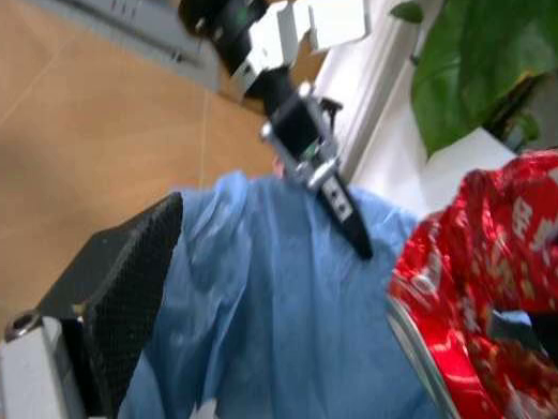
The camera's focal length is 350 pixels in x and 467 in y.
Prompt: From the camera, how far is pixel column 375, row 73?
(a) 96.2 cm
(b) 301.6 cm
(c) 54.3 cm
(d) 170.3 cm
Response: (a) 96.2 cm

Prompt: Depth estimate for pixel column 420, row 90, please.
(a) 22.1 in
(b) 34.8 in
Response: (a) 22.1 in

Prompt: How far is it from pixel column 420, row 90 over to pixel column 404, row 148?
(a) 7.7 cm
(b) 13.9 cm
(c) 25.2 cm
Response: (b) 13.9 cm

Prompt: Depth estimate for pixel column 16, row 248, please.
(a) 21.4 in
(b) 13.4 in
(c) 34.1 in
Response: (a) 21.4 in

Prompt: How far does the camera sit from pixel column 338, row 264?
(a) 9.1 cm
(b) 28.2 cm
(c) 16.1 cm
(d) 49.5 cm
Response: (b) 28.2 cm

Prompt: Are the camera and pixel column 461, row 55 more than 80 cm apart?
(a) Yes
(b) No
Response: (b) No

